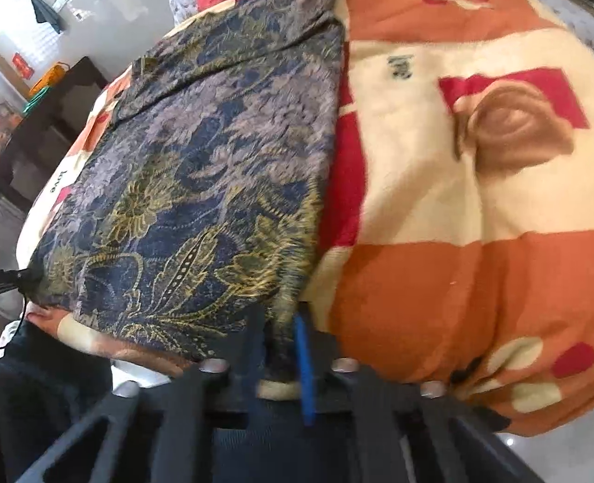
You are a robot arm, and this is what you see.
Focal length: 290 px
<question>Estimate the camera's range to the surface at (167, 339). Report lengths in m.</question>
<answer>0.129</answer>
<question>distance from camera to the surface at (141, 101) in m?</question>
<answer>0.391</answer>
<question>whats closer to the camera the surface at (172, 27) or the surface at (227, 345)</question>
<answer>surface at (227, 345)</answer>
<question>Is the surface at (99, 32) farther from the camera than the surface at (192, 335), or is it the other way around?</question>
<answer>surface at (99, 32)</answer>
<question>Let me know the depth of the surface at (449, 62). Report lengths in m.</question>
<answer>0.227</answer>
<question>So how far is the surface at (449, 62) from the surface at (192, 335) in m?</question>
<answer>0.334</answer>
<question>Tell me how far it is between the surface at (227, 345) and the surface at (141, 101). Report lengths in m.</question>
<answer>0.474</answer>
